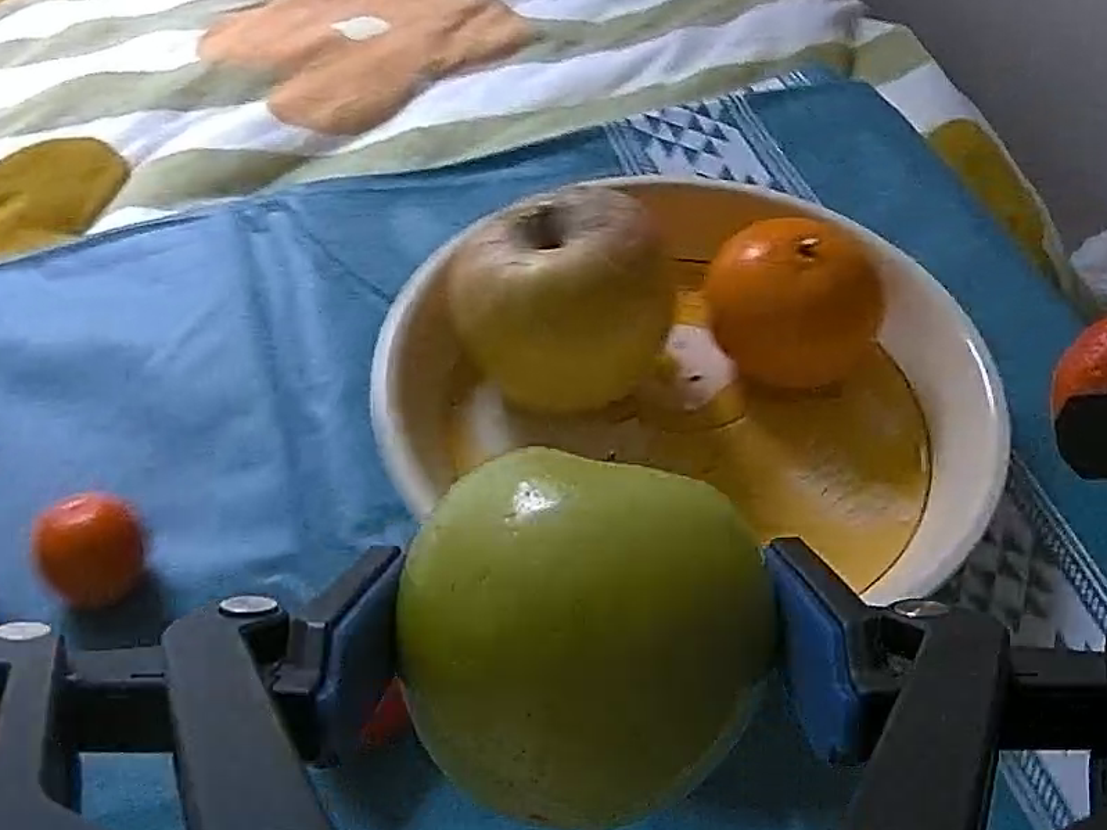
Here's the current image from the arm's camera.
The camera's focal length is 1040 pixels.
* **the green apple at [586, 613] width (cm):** 4.6
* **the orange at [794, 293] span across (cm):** 5.9
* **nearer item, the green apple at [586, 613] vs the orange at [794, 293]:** green apple
